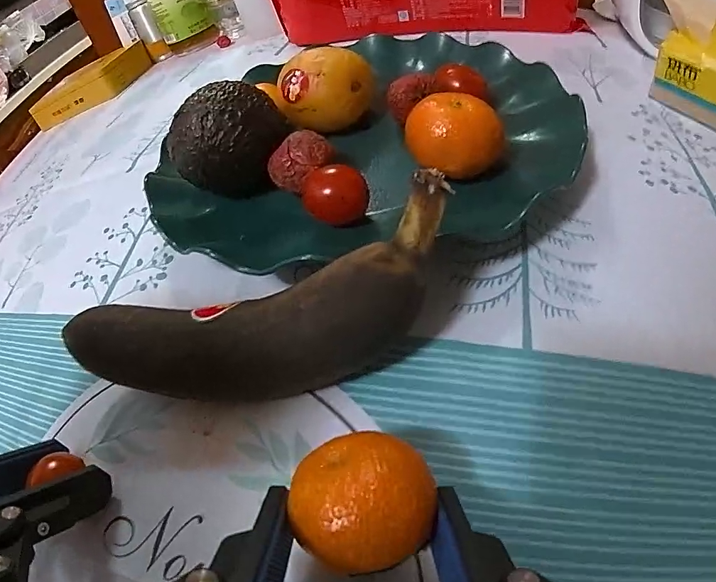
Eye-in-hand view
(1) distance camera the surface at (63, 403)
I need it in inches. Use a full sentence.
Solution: The surface at (63, 403) sits 6.8 in from the camera.
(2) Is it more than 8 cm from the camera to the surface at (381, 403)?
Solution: Yep
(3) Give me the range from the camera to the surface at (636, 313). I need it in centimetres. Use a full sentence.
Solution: The camera sees the surface at (636, 313) at a depth of 14.4 cm.
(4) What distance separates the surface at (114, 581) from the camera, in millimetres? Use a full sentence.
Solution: The surface at (114, 581) appears at a camera distance of 115 mm.
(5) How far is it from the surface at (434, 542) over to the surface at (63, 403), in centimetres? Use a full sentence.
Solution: In the real scene, the surface at (434, 542) and the surface at (63, 403) are separated by 18.2 cm, point to point.
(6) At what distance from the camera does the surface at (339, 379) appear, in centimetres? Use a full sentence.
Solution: The surface at (339, 379) has a depth from the camera of 15.0 cm.
